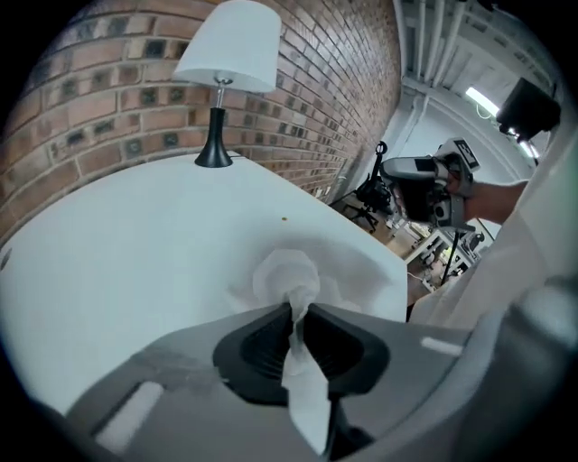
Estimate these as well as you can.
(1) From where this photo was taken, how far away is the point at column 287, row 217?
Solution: The point at column 287, row 217 sits about 8.6 in away.
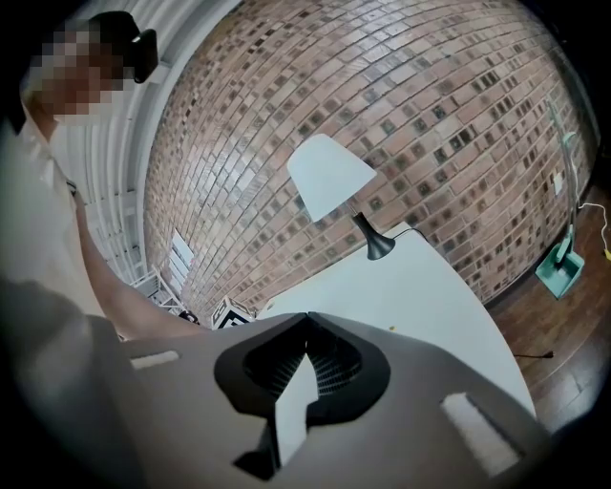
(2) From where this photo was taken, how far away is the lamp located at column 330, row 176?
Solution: The lamp located at column 330, row 176 sits about 11.5 in away.
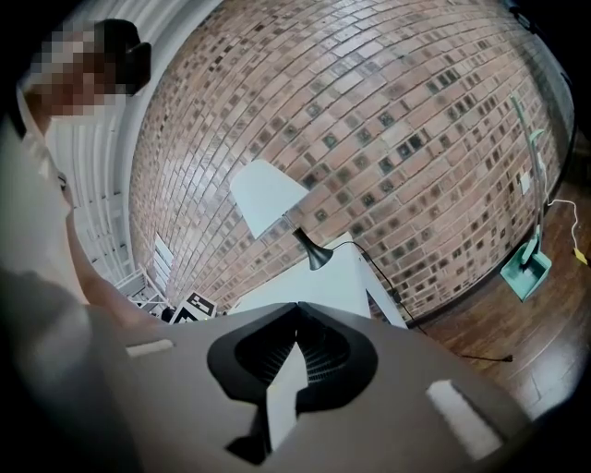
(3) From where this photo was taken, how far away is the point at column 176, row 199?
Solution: The point at column 176, row 199 sits about 27.6 in away.
